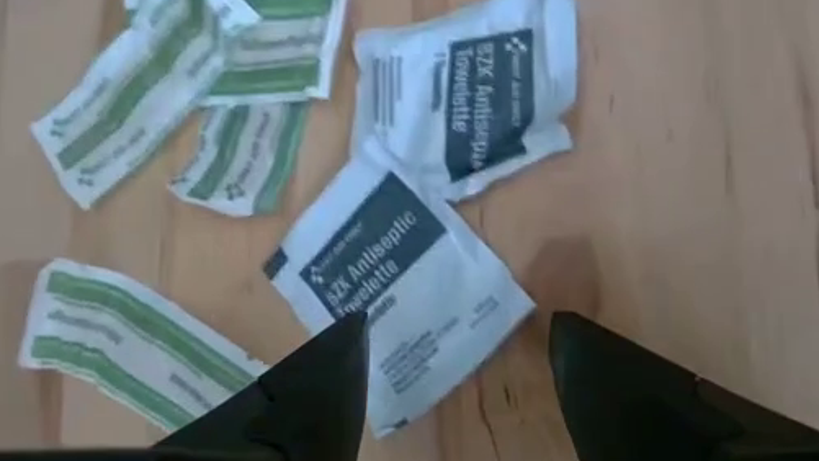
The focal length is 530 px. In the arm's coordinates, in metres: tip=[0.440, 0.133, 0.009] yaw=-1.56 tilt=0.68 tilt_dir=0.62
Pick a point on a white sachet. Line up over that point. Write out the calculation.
White sachet: at (383, 255)
Where the gripper would land: (483, 332)
Offset right in the image ~ -0.025 m
Offset up in the image ~ 0.019 m
Image right, in the arm's axes = (cos(yaw), sin(yaw)) = (cos(-1.56), sin(-1.56)) = (0.011, -1.000)
Image up, in the arm's axes = (-sin(yaw), cos(yaw)) = (1.000, 0.011)
Move = offset right * image right + offset up * image up = -0.025 * (0.011, -1.000) + 0.019 * (1.000, 0.011) = (0.019, 0.025) m
New position = tip + move = (0.440, 0.133) + (0.019, 0.025) = (0.459, 0.158) m
Distance to move = sqrt(0.019**2 + 0.025**2) = 0.031 m
Lined up before the move (within 0.02 m)? 0.031 >= 0.02, so no
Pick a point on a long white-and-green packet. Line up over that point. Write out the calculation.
Long white-and-green packet: at (110, 335)
Where the gripper would land: (483, 332)
Offset right in the image ~ -0.119 m
Offset up in the image ~ -0.001 m
Image right, in the arm's axes = (cos(yaw), sin(yaw)) = (cos(-1.56), sin(-1.56)) = (0.011, -1.000)
Image up, in the arm's axes = (-sin(yaw), cos(yaw)) = (1.000, 0.011)
Move = offset right * image right + offset up * image up = -0.119 * (0.011, -1.000) + (-0.001) * (1.000, 0.011) = (-0.002, 0.119) m
New position = tip + move = (0.440, 0.133) + (-0.002, 0.119) = (0.438, 0.252) m
Distance to move = sqrt((-0.002)**2 + 0.119**2) = 0.119 m
Lined up before the move (within 0.02 m)? 0.119 >= 0.02, so no
